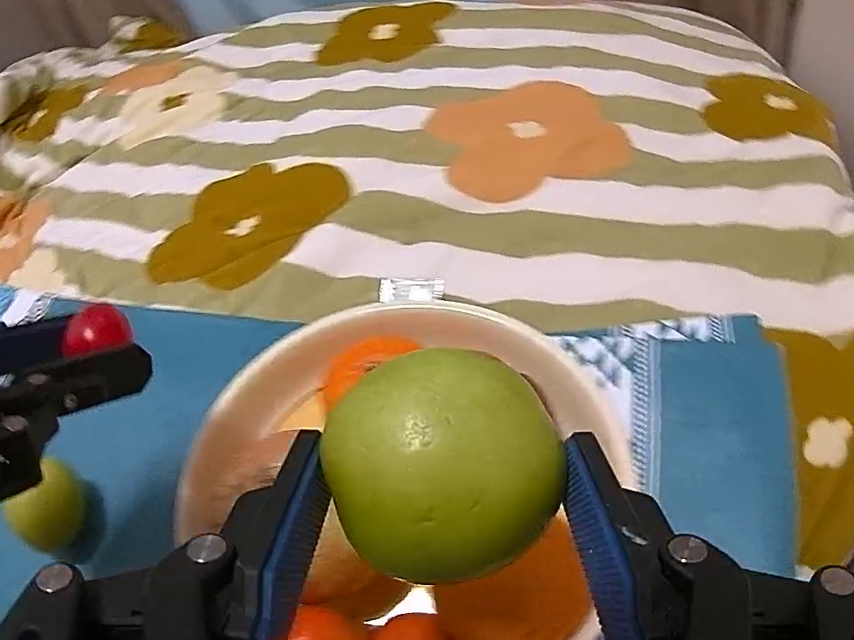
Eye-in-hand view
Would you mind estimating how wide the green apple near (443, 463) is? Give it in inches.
approximately 1.9 in
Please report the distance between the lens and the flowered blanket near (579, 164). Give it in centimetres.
approximately 66.6 cm
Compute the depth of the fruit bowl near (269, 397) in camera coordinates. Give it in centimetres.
approximately 26.1 cm
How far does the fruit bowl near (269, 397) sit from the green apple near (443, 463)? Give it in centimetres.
approximately 18.7 cm
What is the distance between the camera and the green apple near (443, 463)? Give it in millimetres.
approximately 98 mm
